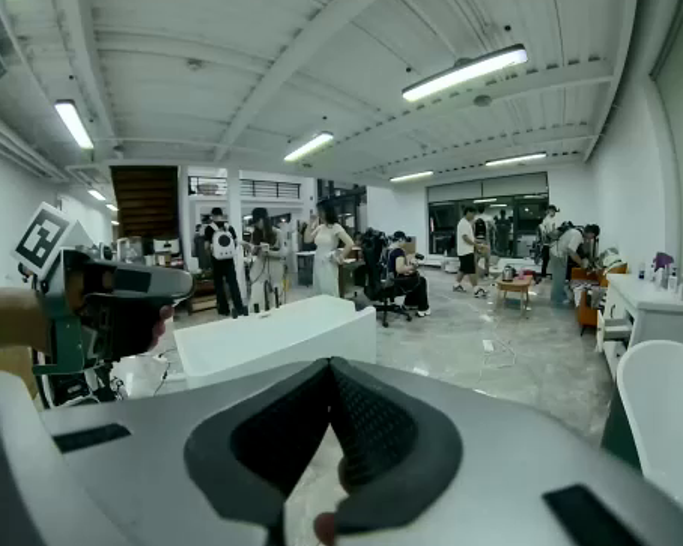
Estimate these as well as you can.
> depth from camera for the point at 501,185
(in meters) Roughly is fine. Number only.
4.35
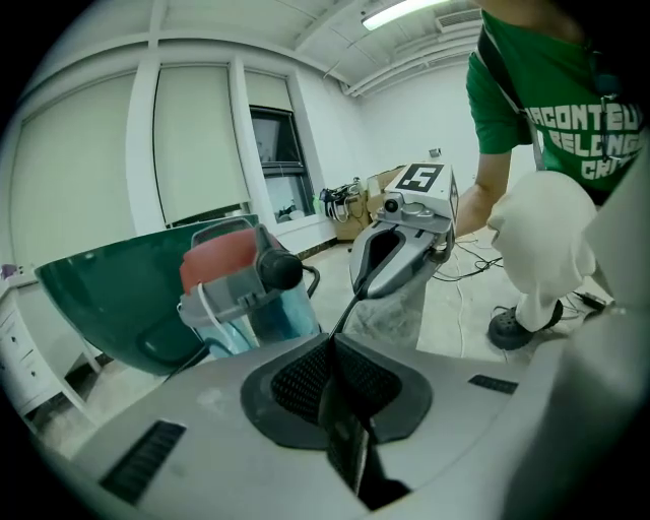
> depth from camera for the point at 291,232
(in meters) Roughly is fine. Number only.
1.53
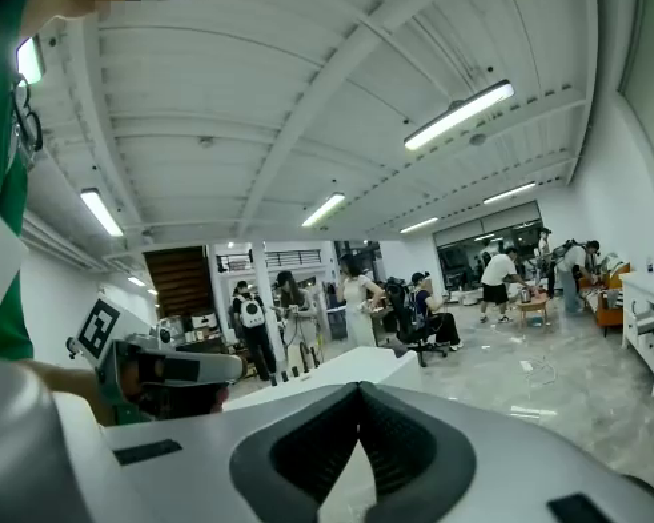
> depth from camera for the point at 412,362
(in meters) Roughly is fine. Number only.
1.35
